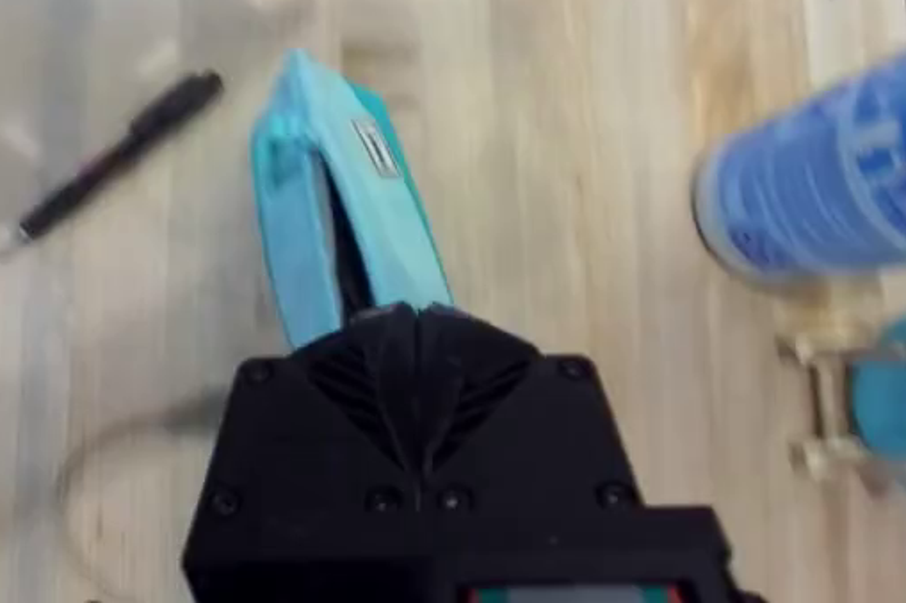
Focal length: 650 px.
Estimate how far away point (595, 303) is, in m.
0.390
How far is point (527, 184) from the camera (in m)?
0.392
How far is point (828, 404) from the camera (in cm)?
40.4
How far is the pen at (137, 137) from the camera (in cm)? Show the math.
Real span: about 13.8 cm
Edges: (7, 242), (215, 75)
Span in the image = sqrt((215 - 7)^2 + (242 - 75)^2) = 267 px
Depth = focal length * real span / span in the image = 650 * 13.8 / 267 = 33.6 cm
